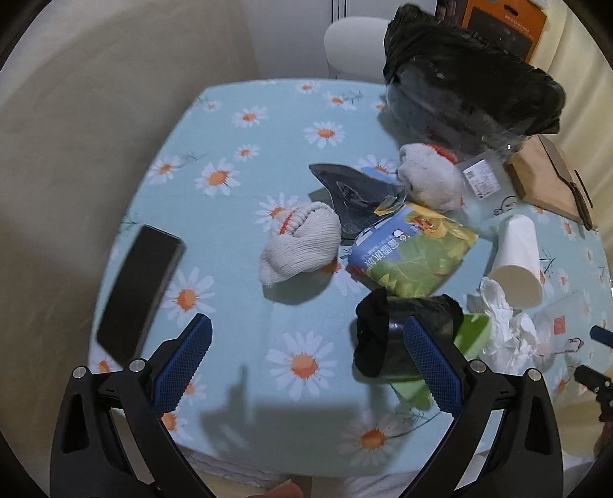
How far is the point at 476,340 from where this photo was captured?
12.9 centimetres

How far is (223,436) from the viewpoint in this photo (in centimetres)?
15.7

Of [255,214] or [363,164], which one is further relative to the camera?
[363,164]

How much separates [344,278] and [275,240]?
0.078 meters

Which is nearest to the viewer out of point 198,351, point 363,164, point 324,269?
point 198,351

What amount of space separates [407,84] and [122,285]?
415mm

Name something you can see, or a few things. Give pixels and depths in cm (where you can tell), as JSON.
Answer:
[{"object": "daisy tablecloth", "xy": [269, 126], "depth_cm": 31.9}, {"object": "grey wrapper", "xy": [354, 191], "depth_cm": 21.6}, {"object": "black roll", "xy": [400, 342]}, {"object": "black phone", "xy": [141, 288], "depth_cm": 20.9}, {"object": "green snack packet", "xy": [415, 253], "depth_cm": 18.9}, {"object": "white chair", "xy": [354, 44]}]

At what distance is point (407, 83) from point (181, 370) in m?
0.336

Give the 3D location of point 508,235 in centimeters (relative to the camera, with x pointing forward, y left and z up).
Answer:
(18.1, -21.0, 1.4)

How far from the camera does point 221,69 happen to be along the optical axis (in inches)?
19.57

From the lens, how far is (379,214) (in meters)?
0.216

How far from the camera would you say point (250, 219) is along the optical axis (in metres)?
0.250

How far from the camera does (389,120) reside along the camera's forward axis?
32.2cm

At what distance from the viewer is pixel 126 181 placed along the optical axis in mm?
288

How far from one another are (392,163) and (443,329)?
22.2 cm

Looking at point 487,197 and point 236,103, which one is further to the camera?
point 236,103

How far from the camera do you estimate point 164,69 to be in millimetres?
292

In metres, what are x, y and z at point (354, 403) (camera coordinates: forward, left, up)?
(0.171, -0.042, -0.133)
